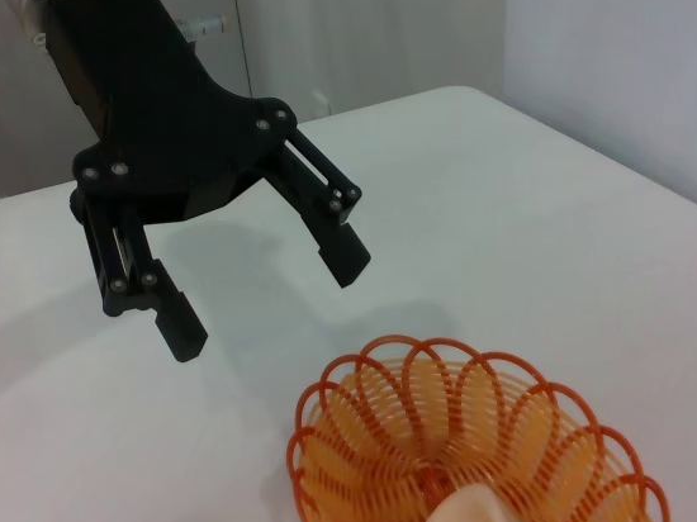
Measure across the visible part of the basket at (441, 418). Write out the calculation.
Physical span ~ 13.7 cm
Edge pixels: (292, 437), (624, 437)
Span in pixels = 624 - 292 = 332 px
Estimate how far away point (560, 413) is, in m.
0.337
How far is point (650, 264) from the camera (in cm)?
51.5
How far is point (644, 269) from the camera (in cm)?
51.0
